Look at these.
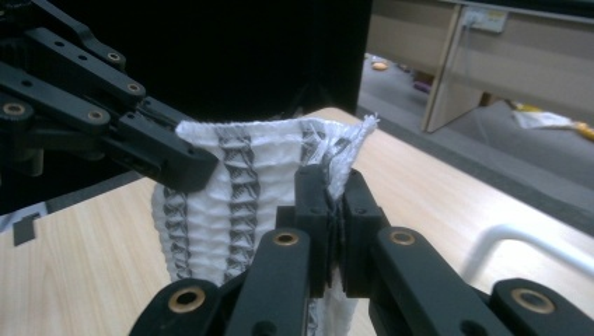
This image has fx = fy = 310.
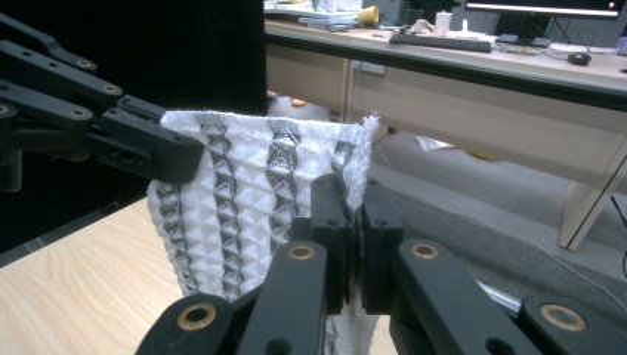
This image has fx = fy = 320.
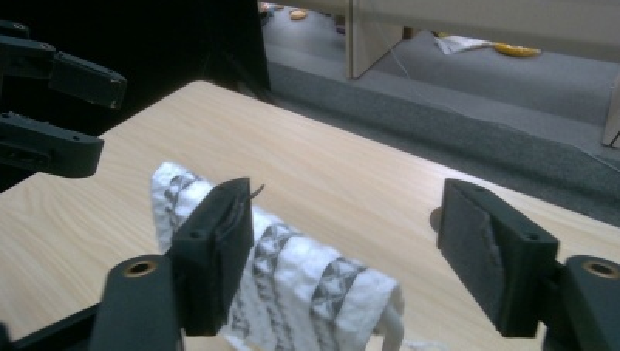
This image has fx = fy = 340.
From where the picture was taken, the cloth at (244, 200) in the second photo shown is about 0.4 feet away.
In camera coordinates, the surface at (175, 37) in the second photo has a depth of 4.1 feet.
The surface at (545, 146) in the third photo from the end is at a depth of 5.4 feet.
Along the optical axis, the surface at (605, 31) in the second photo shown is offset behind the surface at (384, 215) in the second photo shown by 5.6 feet.
